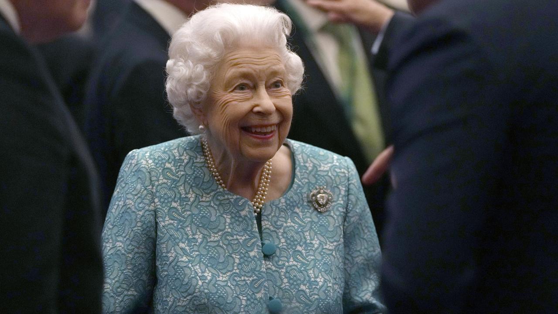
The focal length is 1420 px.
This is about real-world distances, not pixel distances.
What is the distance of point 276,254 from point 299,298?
20 cm

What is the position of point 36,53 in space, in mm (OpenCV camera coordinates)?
(-503, -214, 2937)

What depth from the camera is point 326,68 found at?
264 inches

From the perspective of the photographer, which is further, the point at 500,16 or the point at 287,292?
the point at 287,292

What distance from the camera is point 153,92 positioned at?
586 cm

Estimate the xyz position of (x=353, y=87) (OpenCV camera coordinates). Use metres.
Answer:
(0.36, -0.34, 6.88)

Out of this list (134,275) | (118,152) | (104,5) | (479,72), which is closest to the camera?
(479,72)

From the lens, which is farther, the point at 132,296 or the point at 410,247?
the point at 132,296

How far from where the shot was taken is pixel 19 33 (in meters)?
2.88

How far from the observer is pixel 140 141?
19.1ft

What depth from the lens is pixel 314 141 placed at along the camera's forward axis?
21.4 ft

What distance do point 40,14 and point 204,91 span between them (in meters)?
1.26

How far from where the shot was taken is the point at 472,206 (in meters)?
2.89

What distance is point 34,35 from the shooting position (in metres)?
4.06

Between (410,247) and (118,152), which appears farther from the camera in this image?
(118,152)

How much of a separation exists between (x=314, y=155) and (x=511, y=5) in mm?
2617

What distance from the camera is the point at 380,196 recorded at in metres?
6.87

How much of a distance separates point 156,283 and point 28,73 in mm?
2264

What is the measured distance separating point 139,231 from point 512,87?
2.30 metres

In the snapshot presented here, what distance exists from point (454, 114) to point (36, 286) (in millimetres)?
915

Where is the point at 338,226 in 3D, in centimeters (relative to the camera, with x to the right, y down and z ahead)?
(22, 26, 521)

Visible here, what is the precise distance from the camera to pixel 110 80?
5914 millimetres

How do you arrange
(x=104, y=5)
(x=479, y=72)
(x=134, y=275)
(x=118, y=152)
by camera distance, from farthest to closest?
(x=104, y=5), (x=118, y=152), (x=134, y=275), (x=479, y=72)
